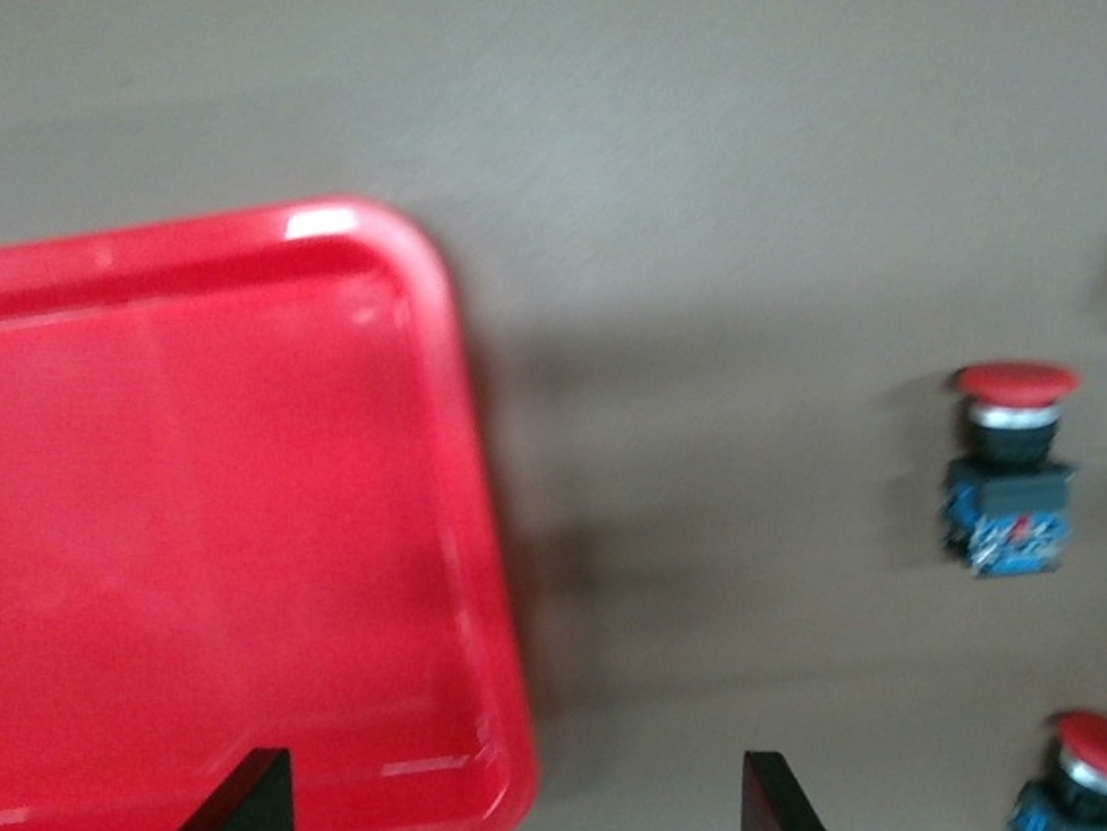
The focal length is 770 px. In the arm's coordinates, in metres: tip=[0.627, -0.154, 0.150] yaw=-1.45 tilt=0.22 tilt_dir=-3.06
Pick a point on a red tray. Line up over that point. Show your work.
Red tray: pixel (213, 538)
Going straight down, the gripper lands at: (544, 516)
Error right in the picture ≈ -0.137 m
Error up in the picture ≈ -0.007 m
Picture right, in the arm's axes = (cos(yaw), sin(yaw)) = (cos(-1.45), sin(-1.45)) = (0.121, -0.993)
Picture up, in the arm's axes = (-sin(yaw), cos(yaw)) = (0.993, 0.121)
Move = error right · picture right + error up · picture up = -0.137 · (0.121, -0.993) + (-0.007) · (0.993, 0.121) = (-0.024, 0.135) m
Goal = tip + move = (0.627, -0.154) + (-0.024, 0.135) = (0.603, -0.019) m
Distance to move = √((-0.024)² + 0.135²) = 0.137 m
Lined up before the move (within 0.02 m)? 0.137 ≥ 0.02, so no
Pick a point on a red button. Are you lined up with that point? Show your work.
Red button: pixel (1015, 383)
Going straight down, the gripper lands at: (544, 516)
Error right in the picture ≈ 0.173 m
Error up in the picture ≈ 0.056 m
Picture right, in the arm's axes = (cos(yaw), sin(yaw)) = (cos(-1.45), sin(-1.45)) = (0.121, -0.993)
Picture up, in the arm's axes = (-sin(yaw), cos(yaw)) = (0.993, 0.121)
Move = error right · picture right + error up · picture up = 0.173 · (0.121, -0.993) + 0.056 · (0.993, 0.121) = (0.077, -0.165) m
Goal = tip + move = (0.627, -0.154) + (0.077, -0.165) = (0.704, -0.319) m
Distance to move = √(0.077² + (-0.165)²) = 0.182 m
Lined up (within 0.02 m)? 0.182 ≥ 0.02, so no
